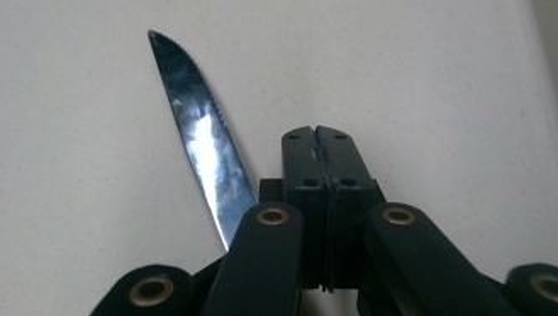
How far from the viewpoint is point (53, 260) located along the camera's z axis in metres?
0.11

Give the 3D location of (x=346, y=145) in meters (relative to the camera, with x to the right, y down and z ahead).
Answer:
(0.018, -0.003, 0.097)

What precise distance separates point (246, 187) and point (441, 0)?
9.2 centimetres

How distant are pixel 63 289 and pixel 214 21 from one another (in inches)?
4.03

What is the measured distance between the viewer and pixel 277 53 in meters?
0.13

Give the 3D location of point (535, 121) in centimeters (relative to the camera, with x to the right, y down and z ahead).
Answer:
(7.5, -1.1, 10.6)

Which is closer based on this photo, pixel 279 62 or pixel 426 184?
pixel 426 184

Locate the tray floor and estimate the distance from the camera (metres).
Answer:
(438, 73), 0.116 metres

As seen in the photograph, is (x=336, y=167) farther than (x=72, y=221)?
No

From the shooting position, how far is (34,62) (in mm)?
145

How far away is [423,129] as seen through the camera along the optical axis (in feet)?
0.36

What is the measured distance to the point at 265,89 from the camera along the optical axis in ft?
0.40

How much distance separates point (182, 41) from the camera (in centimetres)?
13.6

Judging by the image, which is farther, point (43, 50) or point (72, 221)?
point (43, 50)

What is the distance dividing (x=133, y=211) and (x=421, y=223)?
0.09 meters

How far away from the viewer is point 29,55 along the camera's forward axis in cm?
14.6

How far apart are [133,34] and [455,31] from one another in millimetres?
115

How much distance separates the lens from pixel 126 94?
0.13 meters

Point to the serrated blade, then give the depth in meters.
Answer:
(206, 138), 0.117 meters
